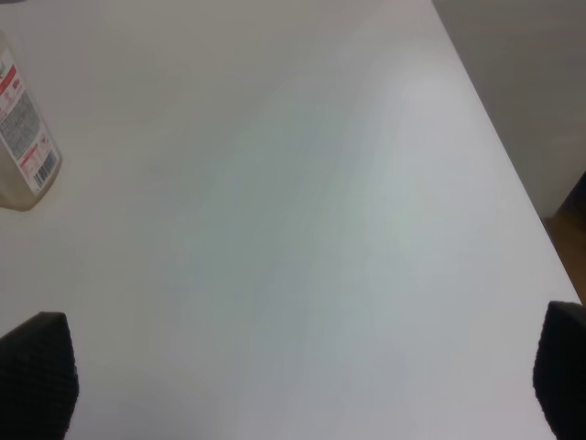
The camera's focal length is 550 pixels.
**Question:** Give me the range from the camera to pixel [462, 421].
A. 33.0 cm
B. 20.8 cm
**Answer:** A

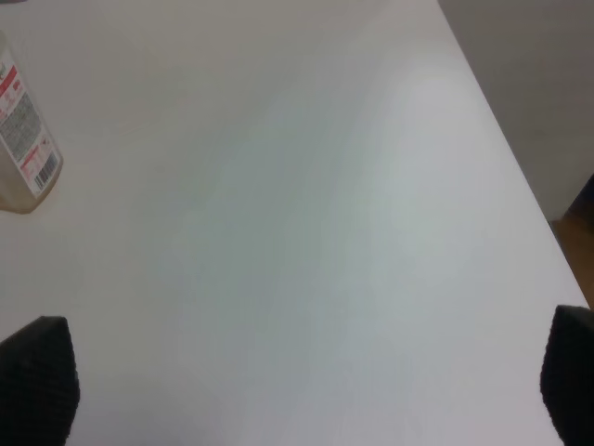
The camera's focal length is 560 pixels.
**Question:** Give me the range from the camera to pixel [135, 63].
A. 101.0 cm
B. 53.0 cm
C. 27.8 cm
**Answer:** B

